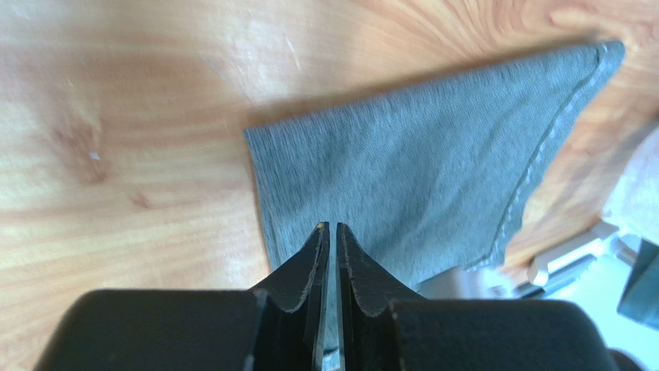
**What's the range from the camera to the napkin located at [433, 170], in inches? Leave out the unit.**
8.7

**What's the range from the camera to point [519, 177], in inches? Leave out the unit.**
11.1

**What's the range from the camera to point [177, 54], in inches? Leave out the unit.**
4.4

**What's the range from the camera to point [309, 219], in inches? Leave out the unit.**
7.6

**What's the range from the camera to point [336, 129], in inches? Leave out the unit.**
6.4

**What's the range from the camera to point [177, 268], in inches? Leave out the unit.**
6.6

